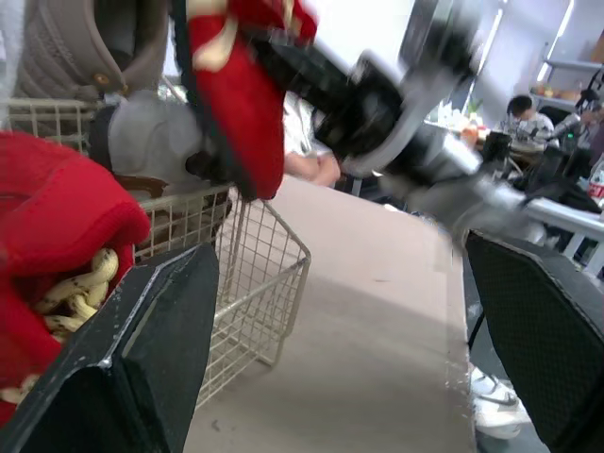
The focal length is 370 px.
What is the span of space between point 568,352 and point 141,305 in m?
0.07

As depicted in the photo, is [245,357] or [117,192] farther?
[245,357]

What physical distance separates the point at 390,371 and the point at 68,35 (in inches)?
12.92

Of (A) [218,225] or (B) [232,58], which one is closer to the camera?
(B) [232,58]

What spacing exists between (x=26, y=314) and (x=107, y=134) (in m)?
0.12

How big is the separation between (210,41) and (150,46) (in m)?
0.10

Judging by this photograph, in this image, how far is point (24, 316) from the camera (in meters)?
0.11

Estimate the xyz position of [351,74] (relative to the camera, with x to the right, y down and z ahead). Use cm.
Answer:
(3.1, -9.6, 23.6)

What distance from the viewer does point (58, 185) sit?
0.347 ft

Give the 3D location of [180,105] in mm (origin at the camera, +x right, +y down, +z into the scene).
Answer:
(-69, -68, 210)

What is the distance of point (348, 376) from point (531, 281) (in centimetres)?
26.2

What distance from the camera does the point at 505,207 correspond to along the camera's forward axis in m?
0.30

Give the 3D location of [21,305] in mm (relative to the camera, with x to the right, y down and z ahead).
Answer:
(-82, 23, 108)

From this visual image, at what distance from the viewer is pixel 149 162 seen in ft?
0.67

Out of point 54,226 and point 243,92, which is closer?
point 54,226

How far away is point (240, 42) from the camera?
189 millimetres

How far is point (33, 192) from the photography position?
10.2cm

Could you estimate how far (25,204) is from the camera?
0.10 m

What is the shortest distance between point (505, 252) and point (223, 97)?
142 millimetres

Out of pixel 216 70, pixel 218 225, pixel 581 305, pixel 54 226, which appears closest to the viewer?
pixel 581 305

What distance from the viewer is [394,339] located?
1.198 ft

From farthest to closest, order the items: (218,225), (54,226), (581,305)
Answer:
(218,225) > (54,226) > (581,305)

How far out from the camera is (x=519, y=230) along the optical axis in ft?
1.02
